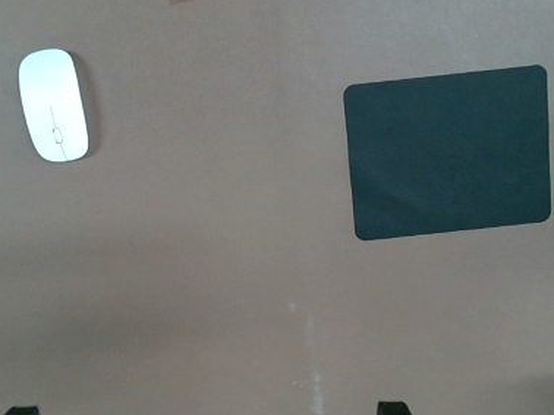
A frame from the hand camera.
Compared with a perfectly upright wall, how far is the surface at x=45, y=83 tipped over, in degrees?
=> 88 deg
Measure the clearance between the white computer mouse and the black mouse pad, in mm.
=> 263 mm
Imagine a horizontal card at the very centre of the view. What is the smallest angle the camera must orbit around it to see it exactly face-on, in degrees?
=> 10 deg
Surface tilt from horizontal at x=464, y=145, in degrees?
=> 0 deg
